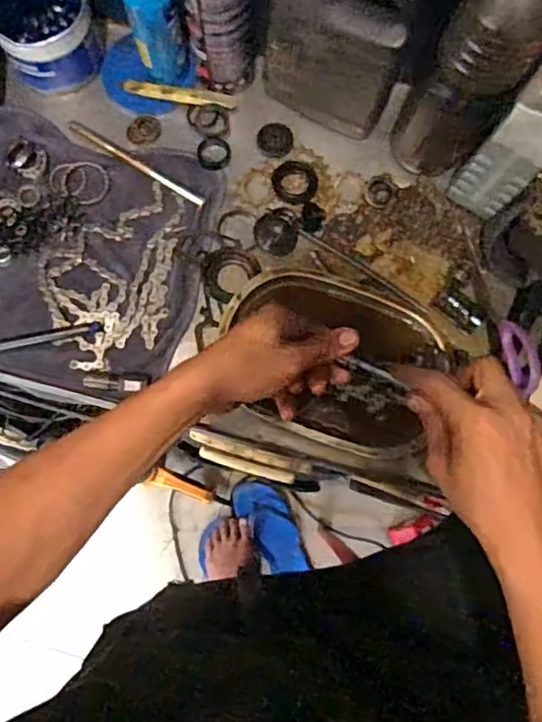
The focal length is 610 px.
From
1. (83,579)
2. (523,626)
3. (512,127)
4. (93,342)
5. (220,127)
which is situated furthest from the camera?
(83,579)

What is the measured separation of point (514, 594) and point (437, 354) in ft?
0.78

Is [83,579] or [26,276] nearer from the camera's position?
[26,276]

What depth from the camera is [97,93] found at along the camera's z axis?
0.64 metres

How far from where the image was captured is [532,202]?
0.60 meters

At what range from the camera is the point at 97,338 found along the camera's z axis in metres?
0.58

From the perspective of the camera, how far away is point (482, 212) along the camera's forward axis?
2.048ft

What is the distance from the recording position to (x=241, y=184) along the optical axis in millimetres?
630

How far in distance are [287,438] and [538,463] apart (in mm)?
219

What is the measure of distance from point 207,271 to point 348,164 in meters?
0.19

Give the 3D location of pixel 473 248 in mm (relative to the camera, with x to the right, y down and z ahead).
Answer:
(204, -115, 625)

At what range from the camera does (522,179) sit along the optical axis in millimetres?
552

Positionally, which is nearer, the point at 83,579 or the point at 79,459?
the point at 79,459

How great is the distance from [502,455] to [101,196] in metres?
0.45

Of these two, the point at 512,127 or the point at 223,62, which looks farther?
the point at 223,62

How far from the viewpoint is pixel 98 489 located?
413mm

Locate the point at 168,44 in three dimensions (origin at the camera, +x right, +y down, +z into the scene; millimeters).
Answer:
(-103, -317, 585)

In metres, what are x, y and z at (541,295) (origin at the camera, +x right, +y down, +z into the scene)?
(0.255, -0.063, 0.591)

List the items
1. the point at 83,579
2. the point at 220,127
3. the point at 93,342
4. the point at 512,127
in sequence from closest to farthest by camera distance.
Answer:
1. the point at 512,127
2. the point at 93,342
3. the point at 220,127
4. the point at 83,579

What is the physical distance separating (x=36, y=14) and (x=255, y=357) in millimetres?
471

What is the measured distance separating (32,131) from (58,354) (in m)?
0.25

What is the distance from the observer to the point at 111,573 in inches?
51.52

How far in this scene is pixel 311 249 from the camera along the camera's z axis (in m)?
0.62
